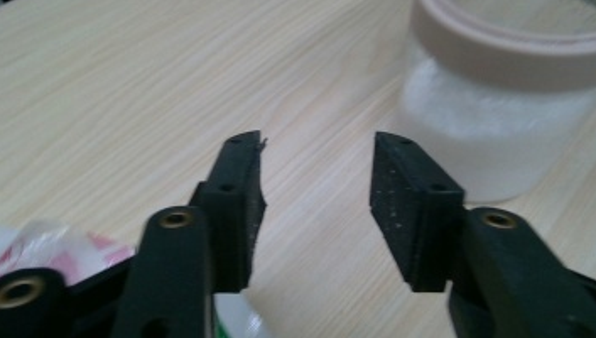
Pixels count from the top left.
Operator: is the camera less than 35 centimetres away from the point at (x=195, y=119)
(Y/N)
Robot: Y
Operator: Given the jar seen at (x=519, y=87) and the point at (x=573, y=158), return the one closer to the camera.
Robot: The jar seen at (x=519, y=87), I think.
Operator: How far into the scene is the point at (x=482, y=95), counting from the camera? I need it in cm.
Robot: It's 13.1 centimetres away.
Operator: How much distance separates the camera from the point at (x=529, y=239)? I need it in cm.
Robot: Somewhere near 6.8 centimetres.
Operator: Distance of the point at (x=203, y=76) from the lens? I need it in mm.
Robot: About 265 millimetres.
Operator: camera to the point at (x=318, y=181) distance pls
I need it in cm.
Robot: That's 20.3 centimetres.
